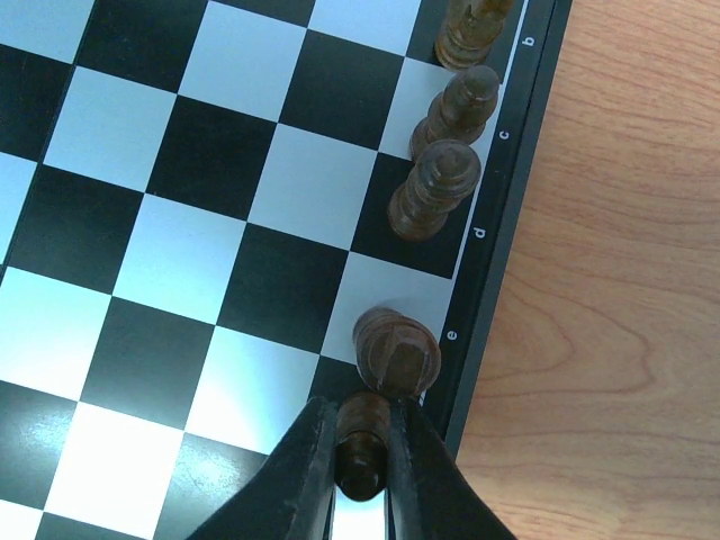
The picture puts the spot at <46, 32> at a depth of thirteen centimetres.
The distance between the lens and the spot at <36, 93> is thirteen centimetres.
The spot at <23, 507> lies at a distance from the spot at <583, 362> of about eighteen centimetres.
